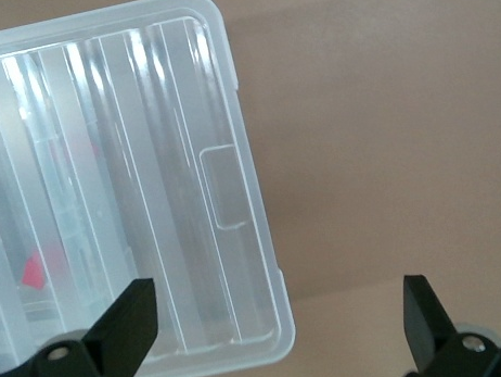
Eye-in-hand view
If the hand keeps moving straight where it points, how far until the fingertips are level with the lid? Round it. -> approximately 29 cm
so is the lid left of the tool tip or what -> yes
